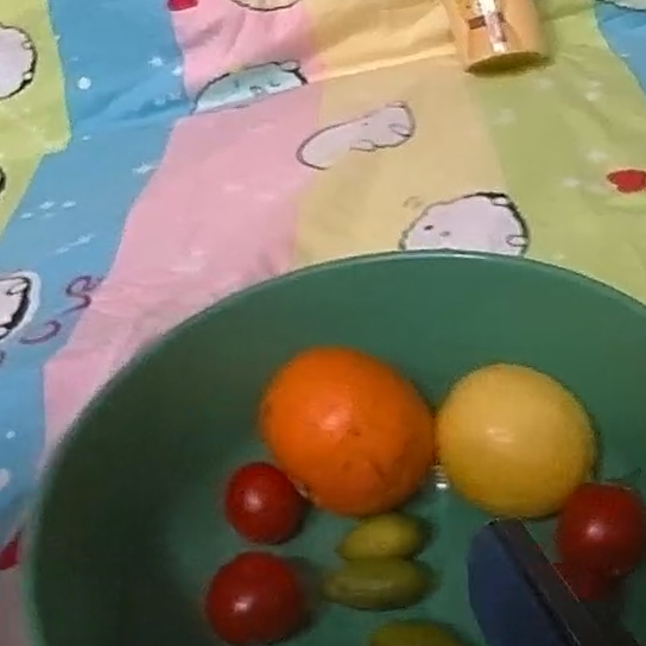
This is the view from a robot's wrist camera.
1. If the orange located at (x=340, y=420) is tapped gently on its left side as the camera sees it, so it shifts a bit, are the yellow citrus fruit located at (x=518, y=448) and the orange located at (x=340, y=420) further apart or closer together afterwards?
closer together
2. To put a marker next to the yellow citrus fruit located at (x=518, y=448) on the side farthest from the orange located at (x=340, y=420), should it go on the left or right of the yellow citrus fruit located at (x=518, y=448) in the photo?
right
